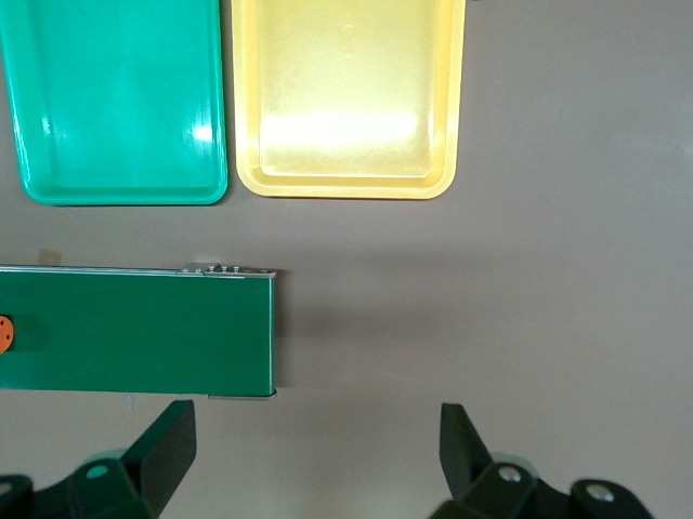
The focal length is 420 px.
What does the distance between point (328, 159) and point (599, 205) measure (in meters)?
0.357

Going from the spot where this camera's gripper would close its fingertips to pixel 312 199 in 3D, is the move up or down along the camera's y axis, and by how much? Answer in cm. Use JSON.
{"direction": "up", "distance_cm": 13.9}

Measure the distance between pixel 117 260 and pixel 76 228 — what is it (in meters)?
0.065

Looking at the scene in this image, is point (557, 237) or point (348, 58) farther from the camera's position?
point (557, 237)

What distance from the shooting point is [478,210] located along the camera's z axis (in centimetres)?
54.1

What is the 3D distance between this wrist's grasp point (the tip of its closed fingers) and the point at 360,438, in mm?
477

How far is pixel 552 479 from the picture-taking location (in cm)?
61.2

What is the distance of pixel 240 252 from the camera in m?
0.550

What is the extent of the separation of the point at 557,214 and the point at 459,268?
5.66 inches

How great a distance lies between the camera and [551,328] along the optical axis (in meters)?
0.571

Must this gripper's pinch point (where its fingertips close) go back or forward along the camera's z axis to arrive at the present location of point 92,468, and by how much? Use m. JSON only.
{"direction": "back", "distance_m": 0.058}

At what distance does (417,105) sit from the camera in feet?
1.700

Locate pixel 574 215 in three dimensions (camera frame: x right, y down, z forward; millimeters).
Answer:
(294, -60, 544)

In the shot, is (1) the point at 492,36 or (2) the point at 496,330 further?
(2) the point at 496,330

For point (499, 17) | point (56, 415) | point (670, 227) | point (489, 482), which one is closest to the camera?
point (489, 482)

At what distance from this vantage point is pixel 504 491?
0.319 feet

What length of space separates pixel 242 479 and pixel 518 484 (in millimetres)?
608

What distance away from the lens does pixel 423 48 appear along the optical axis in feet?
1.656

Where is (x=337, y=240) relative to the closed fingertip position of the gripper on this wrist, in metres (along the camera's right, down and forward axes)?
(-0.005, -0.087, 0.384)

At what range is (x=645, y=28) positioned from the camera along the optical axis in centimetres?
50.3

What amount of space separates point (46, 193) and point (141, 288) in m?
0.181

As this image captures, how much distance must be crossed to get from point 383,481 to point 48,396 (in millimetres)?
494

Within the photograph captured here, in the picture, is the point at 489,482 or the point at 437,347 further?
the point at 437,347

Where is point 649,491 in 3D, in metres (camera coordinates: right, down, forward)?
(0.444, 0.341, 0.615)

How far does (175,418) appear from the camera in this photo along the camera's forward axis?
0.134m

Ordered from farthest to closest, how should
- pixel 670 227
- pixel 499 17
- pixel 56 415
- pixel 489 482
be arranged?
1. pixel 56 415
2. pixel 670 227
3. pixel 499 17
4. pixel 489 482

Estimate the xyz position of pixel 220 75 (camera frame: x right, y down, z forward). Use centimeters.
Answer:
(-15.3, -22.2, 49.5)
